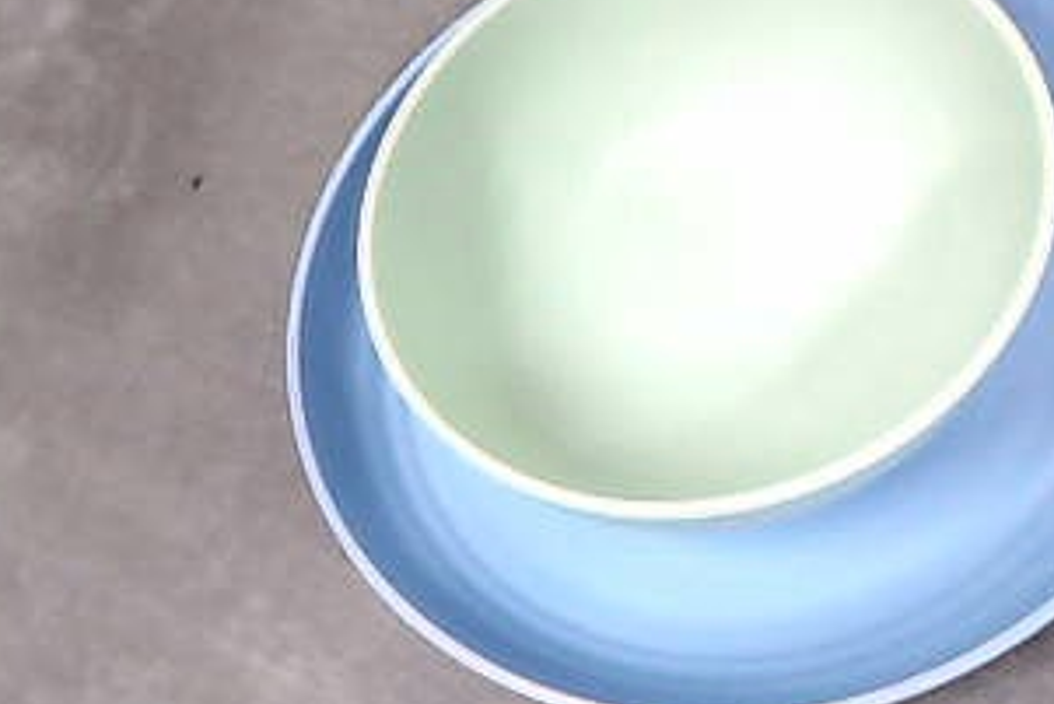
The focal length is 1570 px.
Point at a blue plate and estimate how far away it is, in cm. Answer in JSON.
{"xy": [845, 604], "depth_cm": 33.1}
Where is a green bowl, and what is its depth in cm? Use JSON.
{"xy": [712, 211], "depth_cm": 37.6}
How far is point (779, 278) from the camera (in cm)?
36.4
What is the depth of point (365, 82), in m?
0.423
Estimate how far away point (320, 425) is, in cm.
36.4
